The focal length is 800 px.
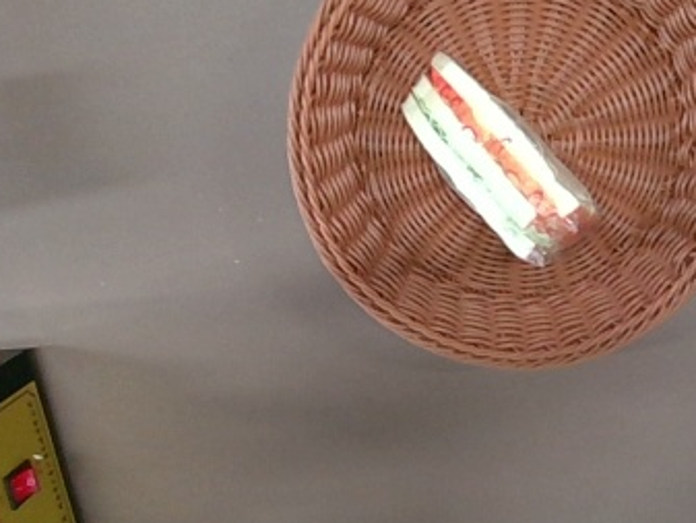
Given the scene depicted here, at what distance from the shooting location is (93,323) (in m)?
0.639

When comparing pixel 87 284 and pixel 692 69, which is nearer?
pixel 692 69

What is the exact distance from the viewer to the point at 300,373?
61.9 cm

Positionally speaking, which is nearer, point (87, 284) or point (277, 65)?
point (277, 65)

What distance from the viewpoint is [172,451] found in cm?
65.5

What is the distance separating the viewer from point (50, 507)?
63.9 cm

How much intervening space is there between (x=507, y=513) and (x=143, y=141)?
0.390 m

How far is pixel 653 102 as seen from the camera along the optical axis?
51.6 cm

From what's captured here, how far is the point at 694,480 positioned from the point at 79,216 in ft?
1.655

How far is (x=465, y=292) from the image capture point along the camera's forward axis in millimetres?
567

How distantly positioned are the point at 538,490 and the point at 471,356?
0.503ft

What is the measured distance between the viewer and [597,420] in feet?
1.921

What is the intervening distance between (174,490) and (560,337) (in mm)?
342

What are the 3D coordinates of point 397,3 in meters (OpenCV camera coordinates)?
(0.033, -0.163, 0.524)

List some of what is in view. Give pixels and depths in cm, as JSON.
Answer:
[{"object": "basket", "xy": [362, 220], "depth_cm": 55.8}]

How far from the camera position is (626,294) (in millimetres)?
526

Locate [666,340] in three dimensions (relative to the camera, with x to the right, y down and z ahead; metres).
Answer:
(0.234, 0.057, 0.561)

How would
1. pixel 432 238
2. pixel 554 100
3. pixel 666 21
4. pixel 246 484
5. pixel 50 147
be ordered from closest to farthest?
pixel 666 21, pixel 554 100, pixel 432 238, pixel 50 147, pixel 246 484
